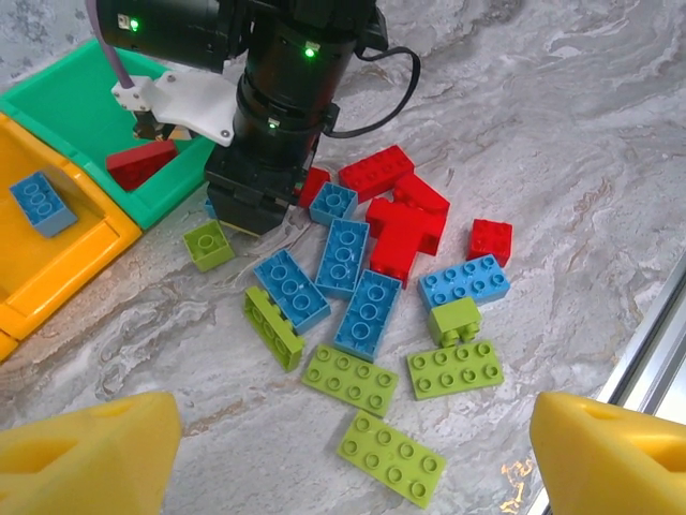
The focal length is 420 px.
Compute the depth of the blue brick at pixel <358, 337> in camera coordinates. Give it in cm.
approximately 31.3 centimeters
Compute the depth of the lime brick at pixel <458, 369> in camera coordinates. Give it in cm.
approximately 30.1 centimeters
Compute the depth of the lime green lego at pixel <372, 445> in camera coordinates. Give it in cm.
approximately 27.0 centimeters
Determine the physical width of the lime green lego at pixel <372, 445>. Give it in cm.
approximately 3.2 centimeters
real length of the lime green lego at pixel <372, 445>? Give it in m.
approximately 0.064 meters
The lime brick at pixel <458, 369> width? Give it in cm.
approximately 3.0 centimeters
